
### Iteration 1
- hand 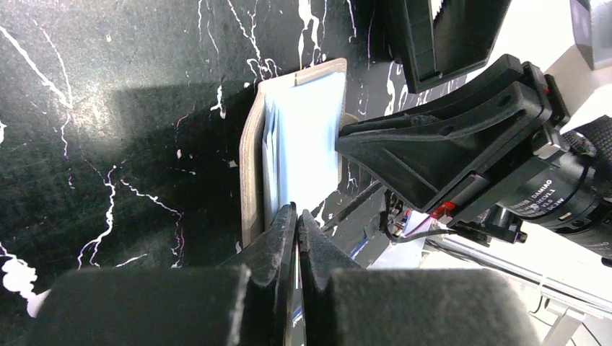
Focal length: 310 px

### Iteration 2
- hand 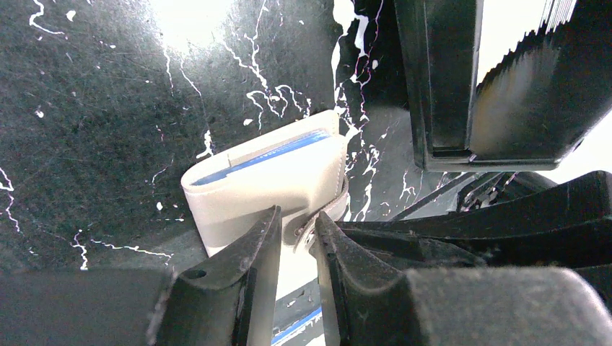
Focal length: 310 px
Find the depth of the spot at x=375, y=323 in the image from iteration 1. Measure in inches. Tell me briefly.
About 1.2 in from the camera.
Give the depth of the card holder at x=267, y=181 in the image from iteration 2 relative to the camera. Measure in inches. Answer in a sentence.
It's roughly 5.3 in from the lens.
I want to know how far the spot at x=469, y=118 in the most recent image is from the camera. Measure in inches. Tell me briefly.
Looks like 5.9 in.
